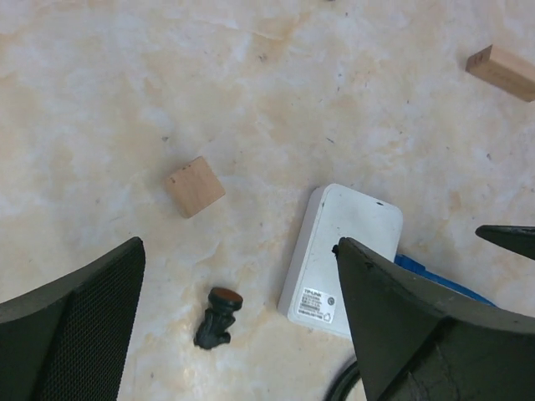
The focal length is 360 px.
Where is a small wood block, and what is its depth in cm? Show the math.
Location: (195, 188)
Opposite edges: (174, 200), (213, 174)
Size in the image = √((213 - 174)² + (200 - 174)²) = 47 px
Actual size ≈ 3.0 cm
Distance = focal length · actual size / size in the image = 360 · 3.0 / 47 = 23.0 cm
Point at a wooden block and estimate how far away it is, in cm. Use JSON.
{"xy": [495, 66], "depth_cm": 30.9}
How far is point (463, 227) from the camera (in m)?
0.311
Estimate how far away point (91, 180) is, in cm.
24.6
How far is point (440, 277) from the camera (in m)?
0.289
